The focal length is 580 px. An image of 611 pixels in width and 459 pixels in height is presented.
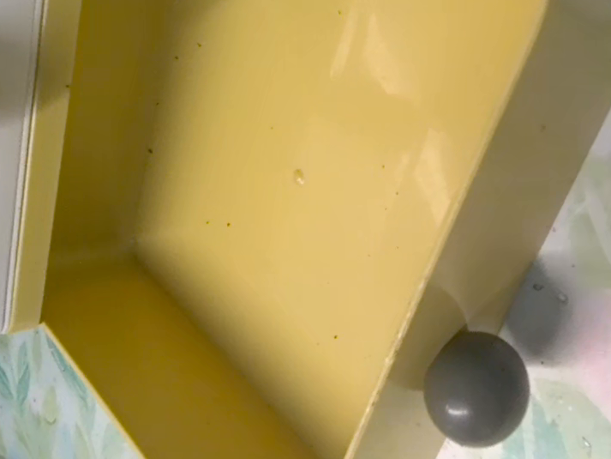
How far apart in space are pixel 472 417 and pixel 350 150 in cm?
10.5

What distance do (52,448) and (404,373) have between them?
390 mm

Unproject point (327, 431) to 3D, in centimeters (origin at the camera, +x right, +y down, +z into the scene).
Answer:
(1.1, 7.5, 23.5)

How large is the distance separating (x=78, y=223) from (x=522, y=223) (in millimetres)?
219

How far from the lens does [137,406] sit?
0.241 metres

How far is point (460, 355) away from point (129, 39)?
0.645 feet

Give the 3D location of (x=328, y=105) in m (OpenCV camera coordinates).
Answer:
(0.011, -0.042, 0.219)

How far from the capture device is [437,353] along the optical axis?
0.148 m

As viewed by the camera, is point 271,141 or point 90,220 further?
point 90,220

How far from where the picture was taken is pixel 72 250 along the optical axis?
11.75 inches

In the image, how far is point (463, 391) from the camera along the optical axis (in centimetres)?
14.1

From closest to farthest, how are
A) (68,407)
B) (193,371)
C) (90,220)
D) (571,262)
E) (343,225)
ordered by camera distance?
(571,262), (343,225), (193,371), (90,220), (68,407)

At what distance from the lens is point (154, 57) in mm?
282

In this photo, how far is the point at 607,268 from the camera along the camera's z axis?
0.478 feet

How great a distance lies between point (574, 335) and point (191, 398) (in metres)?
0.158

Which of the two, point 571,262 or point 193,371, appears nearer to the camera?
point 571,262

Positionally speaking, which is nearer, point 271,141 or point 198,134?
point 271,141

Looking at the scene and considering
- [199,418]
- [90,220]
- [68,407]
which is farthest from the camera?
[68,407]

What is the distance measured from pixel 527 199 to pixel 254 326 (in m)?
0.153

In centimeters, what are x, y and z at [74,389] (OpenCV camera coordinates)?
(-14.3, 9.8, 42.4)

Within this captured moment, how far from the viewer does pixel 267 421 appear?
0.249 meters

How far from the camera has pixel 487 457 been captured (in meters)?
0.181

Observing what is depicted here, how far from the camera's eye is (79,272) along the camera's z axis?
29.6cm
